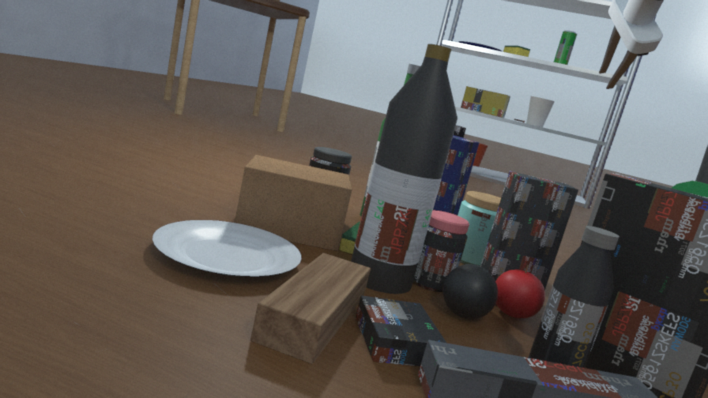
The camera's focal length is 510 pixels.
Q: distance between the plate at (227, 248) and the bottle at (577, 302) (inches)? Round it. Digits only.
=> 16
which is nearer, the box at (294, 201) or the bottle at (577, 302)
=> bottle
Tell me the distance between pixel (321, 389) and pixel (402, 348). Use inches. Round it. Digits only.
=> 4
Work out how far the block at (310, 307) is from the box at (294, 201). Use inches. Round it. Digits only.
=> 11
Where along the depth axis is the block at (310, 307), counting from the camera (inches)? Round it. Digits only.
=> 19
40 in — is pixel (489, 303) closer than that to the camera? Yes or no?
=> Yes.
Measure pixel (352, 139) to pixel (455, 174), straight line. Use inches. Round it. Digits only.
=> 54
